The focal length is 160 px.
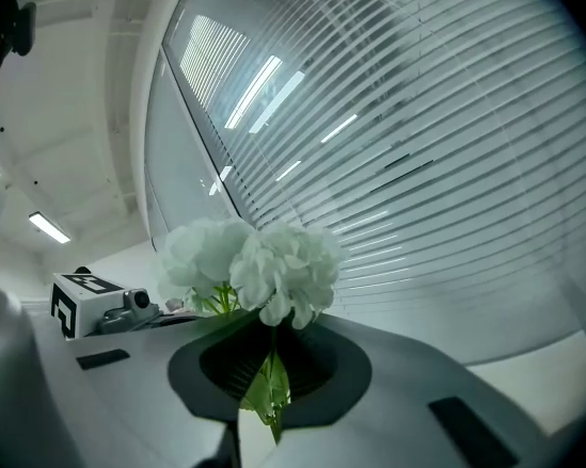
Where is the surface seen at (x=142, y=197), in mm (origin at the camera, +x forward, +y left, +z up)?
(1814, 2256, 549)

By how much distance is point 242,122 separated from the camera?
0.334m

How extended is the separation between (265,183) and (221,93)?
0.302m

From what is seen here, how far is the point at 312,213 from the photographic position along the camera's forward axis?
0.322 m

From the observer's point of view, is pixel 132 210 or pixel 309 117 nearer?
pixel 309 117

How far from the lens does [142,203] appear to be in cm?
198.9

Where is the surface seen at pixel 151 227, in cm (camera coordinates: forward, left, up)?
(215.0, 239.6, 10.2)

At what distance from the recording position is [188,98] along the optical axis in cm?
41.3

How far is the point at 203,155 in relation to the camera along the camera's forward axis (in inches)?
17.06

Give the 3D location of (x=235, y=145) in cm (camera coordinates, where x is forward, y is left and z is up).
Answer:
(37.7, 14.9, 23.5)

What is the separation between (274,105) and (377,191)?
26.0 cm

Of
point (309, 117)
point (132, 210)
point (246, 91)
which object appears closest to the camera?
point (309, 117)

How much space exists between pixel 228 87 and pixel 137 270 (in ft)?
14.637

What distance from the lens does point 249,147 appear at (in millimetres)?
354

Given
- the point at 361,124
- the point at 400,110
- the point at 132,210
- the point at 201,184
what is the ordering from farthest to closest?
the point at 132,210, the point at 201,184, the point at 361,124, the point at 400,110

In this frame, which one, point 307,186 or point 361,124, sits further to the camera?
point 307,186

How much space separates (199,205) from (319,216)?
0.535m

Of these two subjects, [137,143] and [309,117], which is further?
[137,143]

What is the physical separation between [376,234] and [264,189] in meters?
0.262

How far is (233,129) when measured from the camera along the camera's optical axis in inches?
14.20

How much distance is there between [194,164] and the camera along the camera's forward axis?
1.678ft

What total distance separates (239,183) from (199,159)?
0.228m

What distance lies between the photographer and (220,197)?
0.476 meters
